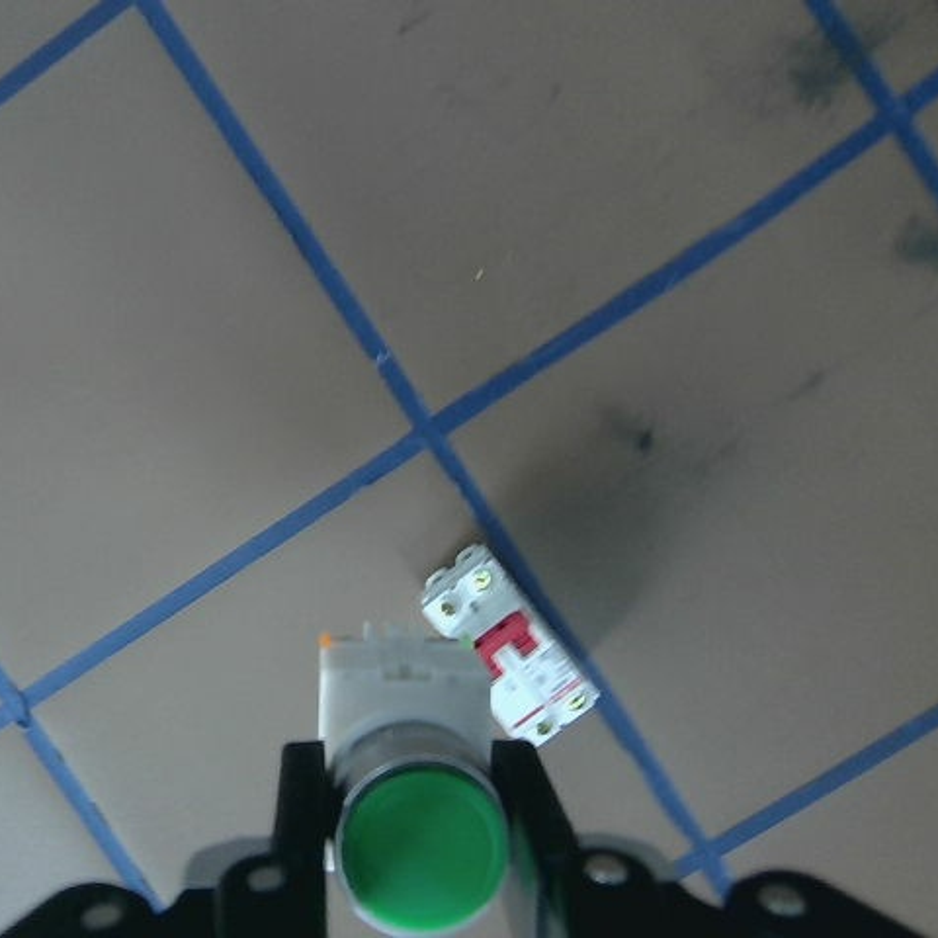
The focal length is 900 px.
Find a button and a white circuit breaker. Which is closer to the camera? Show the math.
Button: pixel (423, 852), depth ≈ 13.5 cm
White circuit breaker: pixel (511, 655), depth ≈ 36.3 cm
Compare the depths: 13.5 < 36.3
Answer: button
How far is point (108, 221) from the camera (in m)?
0.417
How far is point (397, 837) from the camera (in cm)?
13.5
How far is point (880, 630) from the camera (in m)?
0.413
